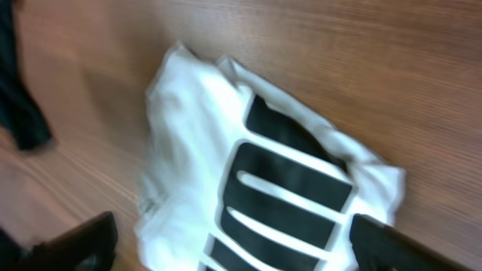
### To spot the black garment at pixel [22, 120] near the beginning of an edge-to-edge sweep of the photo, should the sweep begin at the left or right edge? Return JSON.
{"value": "left"}

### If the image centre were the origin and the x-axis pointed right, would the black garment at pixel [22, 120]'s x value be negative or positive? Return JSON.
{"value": "negative"}

